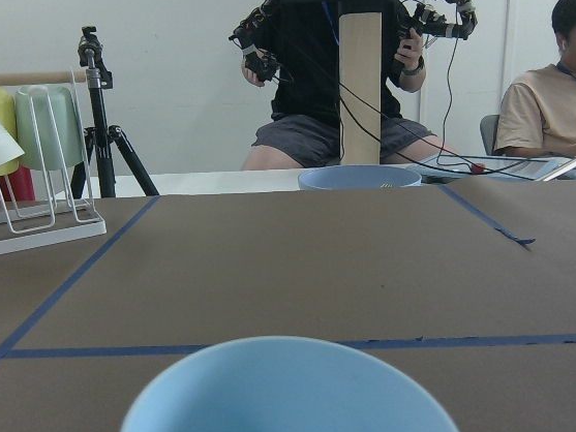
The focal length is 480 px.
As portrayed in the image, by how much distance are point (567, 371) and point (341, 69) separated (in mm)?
1051

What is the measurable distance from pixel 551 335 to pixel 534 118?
1.433m

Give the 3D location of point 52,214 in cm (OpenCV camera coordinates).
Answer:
(-26.3, -0.2, 52.9)

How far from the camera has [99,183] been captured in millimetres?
813

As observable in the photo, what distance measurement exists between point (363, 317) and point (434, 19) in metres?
1.211

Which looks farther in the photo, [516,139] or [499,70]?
[499,70]

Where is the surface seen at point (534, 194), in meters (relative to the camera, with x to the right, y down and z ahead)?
(0.311, -0.027, 0.618)

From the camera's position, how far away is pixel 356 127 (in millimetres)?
1247

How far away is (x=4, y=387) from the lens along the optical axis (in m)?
0.268

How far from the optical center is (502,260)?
418 mm

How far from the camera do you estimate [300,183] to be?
0.772m

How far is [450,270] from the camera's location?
40.3 cm

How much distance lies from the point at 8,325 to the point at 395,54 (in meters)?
1.336

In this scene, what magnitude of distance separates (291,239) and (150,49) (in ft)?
6.943

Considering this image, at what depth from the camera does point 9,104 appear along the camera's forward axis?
0.503 metres

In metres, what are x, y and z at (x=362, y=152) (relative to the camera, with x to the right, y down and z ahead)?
(0.194, -0.166, 1.263)

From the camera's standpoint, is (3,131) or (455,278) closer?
(455,278)

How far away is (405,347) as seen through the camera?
29.4cm

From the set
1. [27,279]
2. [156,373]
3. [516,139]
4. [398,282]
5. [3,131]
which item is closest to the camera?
[156,373]

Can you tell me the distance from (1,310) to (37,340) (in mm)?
69

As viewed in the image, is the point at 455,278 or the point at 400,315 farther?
the point at 455,278

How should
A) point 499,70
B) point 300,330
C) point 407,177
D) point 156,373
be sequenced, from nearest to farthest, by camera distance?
point 156,373 < point 300,330 < point 407,177 < point 499,70

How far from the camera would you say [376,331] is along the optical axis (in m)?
0.314
